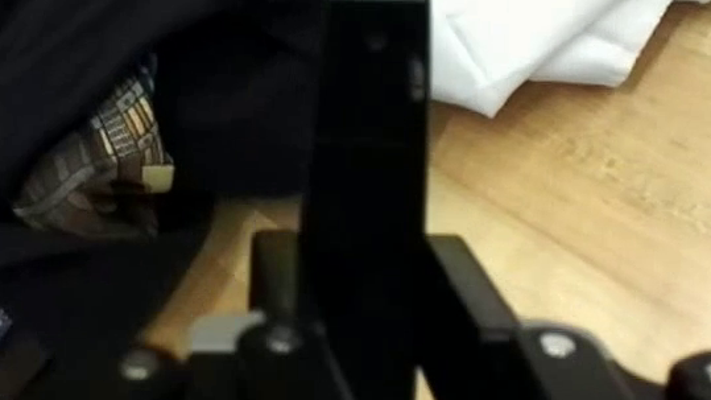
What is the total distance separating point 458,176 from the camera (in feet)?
1.237

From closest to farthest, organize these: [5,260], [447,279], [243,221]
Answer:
[447,279] < [5,260] < [243,221]

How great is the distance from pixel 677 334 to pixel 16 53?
24.1cm

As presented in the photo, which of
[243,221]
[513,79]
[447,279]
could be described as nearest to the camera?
[447,279]

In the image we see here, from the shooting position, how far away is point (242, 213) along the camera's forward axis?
41.1cm

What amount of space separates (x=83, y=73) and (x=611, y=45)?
0.180 m

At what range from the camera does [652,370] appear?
1.085ft

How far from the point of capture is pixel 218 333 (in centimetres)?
13.5

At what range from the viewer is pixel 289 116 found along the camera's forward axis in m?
0.345

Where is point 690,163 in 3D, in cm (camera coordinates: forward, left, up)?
(34.5, -10.9, 1.2)

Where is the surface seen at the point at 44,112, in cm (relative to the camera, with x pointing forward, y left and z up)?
(31.6, 10.5, 3.0)

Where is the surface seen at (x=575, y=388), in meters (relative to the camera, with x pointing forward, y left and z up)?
(0.121, -0.026, -0.022)

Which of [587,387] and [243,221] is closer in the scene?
[587,387]

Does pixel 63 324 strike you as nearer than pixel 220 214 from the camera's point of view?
Yes

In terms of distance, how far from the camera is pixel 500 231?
0.364 meters

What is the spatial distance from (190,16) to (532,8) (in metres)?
0.116

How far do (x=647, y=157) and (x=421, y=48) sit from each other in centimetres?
20.3

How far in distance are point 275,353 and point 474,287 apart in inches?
1.59

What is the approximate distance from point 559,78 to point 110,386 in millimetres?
276

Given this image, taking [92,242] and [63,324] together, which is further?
[63,324]

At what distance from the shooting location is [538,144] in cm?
36.8

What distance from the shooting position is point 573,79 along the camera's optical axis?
358 mm

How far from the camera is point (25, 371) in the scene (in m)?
0.373
